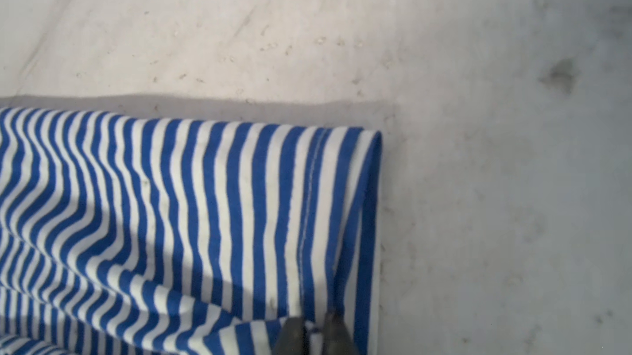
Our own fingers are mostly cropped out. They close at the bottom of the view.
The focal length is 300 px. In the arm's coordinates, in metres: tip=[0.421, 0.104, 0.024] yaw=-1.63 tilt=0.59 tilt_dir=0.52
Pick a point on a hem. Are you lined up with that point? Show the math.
Hem: at (366, 203)
Spot straight below the gripper: (312, 334)
Offset right in the picture ≈ 0.017 m
Offset up in the picture ≈ 0.039 m
Picture right, in the arm's axes = (cos(yaw), sin(yaw)) = (cos(-1.63), sin(-1.63)) = (-0.059, -0.998)
Picture up, in the arm's axes = (-sin(yaw), cos(yaw)) = (0.998, -0.059)
Move = offset right × picture right + offset up × picture up = 0.017 × (-0.059, -0.998) + 0.039 × (0.998, -0.059) = (0.038, -0.019) m
Goal = tip + move = (0.421, 0.104) + (0.038, -0.019) = (0.459, 0.085) m
Distance to move = √(0.038² + (-0.019)²) = 0.042 m
Lined up (within 0.02 m)? 0.042 ≥ 0.02, so no
